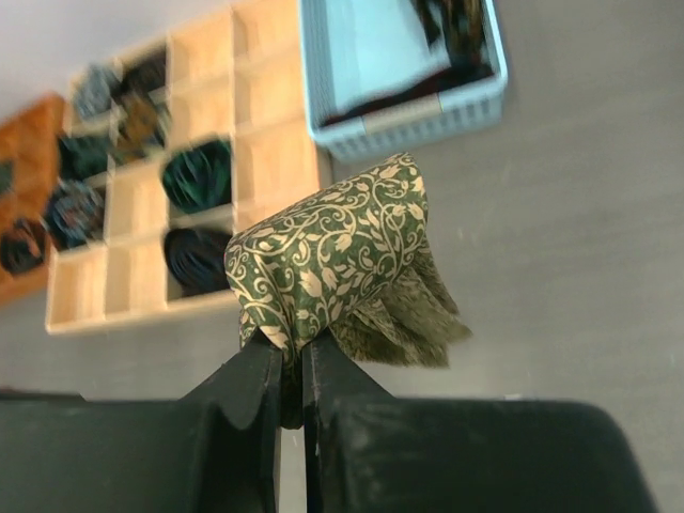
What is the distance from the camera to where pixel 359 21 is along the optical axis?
622 mm

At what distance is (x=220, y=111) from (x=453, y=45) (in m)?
0.333

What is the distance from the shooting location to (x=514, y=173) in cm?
50.8

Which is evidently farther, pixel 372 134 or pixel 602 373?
pixel 372 134

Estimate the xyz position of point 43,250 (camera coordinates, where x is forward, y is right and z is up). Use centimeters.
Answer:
(67.2, -46.1, 0.9)

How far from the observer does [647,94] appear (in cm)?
48.5

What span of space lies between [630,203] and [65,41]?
2.622 ft

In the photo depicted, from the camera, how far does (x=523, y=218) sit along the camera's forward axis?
1.621 feet

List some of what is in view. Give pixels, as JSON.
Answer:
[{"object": "olive-gold patterned tie", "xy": [335, 251]}]

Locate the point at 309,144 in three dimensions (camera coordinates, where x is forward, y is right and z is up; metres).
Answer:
(0.604, -0.044, 0.146)

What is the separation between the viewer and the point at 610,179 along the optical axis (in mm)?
475

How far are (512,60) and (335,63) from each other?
0.213 meters

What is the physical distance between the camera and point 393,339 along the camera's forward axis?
155 millimetres

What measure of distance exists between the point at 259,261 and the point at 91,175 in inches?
26.80

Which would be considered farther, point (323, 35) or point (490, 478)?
point (323, 35)

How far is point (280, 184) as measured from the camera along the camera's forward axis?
1.970 feet

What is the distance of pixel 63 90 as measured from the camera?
0.793m

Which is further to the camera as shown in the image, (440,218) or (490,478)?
(440,218)
